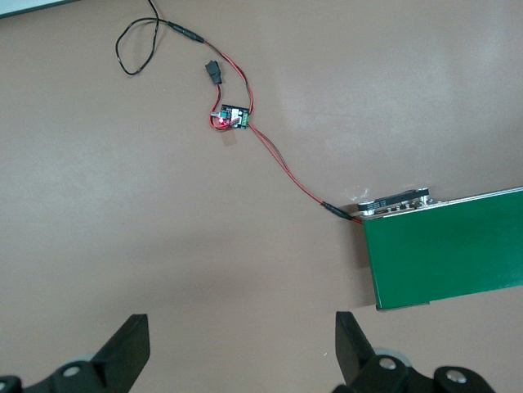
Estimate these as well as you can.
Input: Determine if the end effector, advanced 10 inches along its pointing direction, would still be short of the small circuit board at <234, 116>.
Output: yes
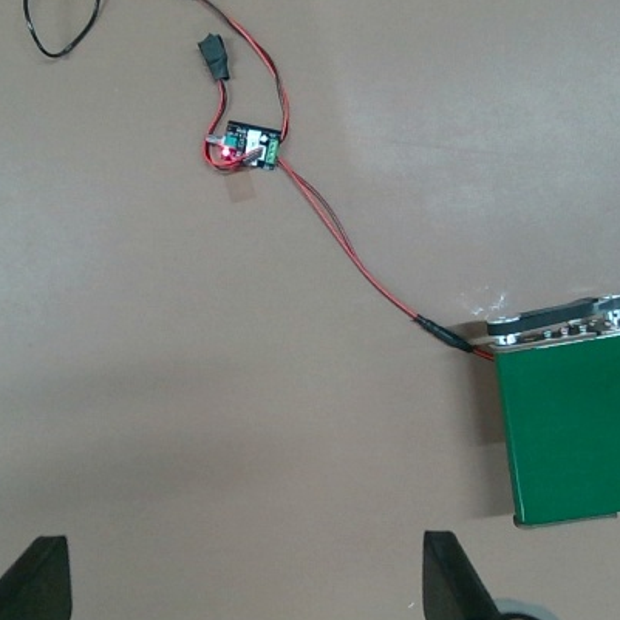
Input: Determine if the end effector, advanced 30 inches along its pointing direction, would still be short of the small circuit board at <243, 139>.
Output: no
